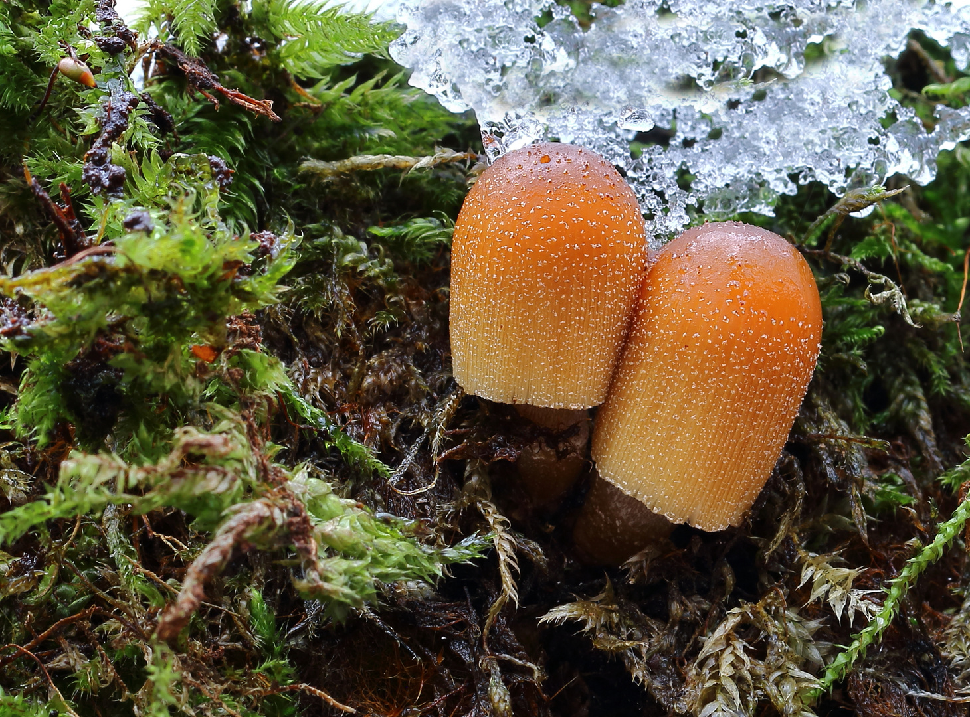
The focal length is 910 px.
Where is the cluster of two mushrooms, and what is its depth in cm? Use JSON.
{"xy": [632, 339], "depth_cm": 5.4}
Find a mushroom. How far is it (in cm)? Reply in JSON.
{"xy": [711, 373], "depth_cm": 5.0}
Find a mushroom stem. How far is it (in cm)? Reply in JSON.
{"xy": [615, 525], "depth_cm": 6.0}
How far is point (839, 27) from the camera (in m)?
0.067
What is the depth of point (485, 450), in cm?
5.8
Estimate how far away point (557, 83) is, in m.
0.064
